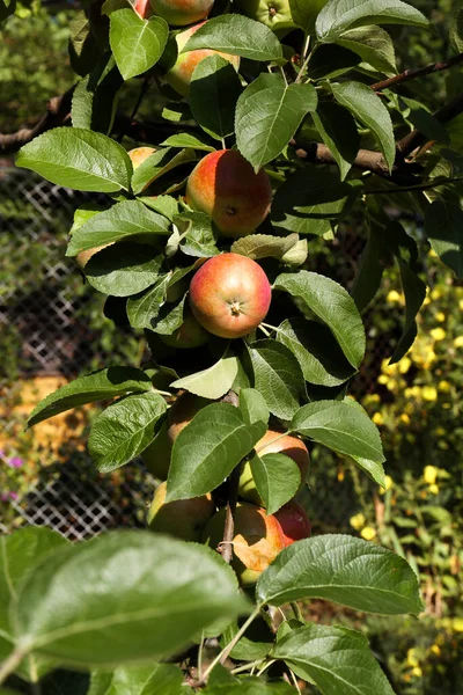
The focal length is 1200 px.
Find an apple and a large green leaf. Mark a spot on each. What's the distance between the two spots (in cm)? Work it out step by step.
Apple: pixel (229, 192), depth ≈ 87.1 cm
Large green leaf: pixel (122, 600), depth ≈ 51.7 cm
Difference in the image plane ≈ 22.6 cm
Depth difference = 87.1 − 51.7 = 35.4 cm
Total distance = √(difference in the image plane² + depth difference²) = √(22.6² + 35.4²) = 42.0 cm
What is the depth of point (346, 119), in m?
0.90
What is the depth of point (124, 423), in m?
0.87
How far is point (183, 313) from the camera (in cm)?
88.0
